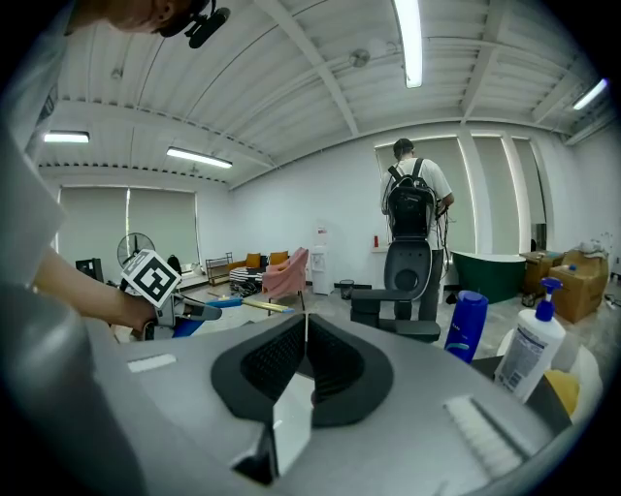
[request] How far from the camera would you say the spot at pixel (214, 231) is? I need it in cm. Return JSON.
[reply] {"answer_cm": 358.0}
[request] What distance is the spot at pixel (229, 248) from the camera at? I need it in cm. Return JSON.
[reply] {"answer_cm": 391.7}
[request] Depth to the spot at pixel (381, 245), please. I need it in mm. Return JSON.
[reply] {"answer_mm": 2232}
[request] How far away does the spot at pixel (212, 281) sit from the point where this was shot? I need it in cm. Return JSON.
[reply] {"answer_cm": 314.4}
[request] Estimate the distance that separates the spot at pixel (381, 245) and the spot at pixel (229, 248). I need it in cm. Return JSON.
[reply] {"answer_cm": 383.8}
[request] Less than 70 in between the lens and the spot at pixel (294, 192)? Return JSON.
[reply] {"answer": false}
